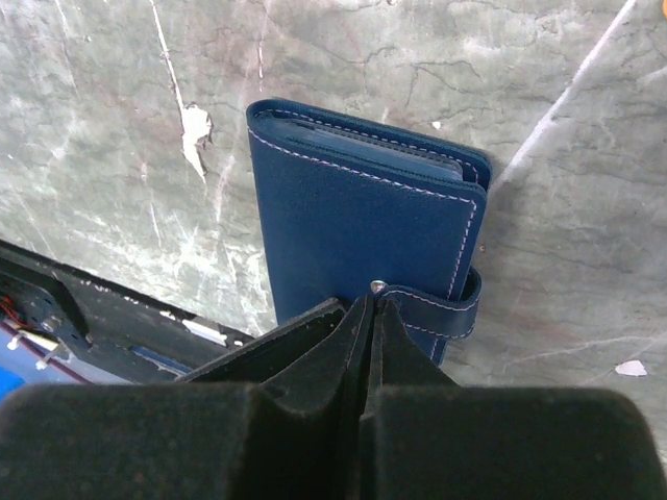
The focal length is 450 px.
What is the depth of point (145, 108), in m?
0.165
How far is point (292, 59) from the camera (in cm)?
12.9
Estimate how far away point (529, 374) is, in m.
0.180
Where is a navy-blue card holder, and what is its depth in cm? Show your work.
Position in the image: (360, 225)
Endpoints: (259, 206), (471, 258)
Size in the image = √((471 - 259)² + (258 - 206)²) = 218 px
Actual size ≈ 6.5 cm
Distance = focal length × actual size / size in the image = 450 × 6.5 / 218 = 13.4 cm
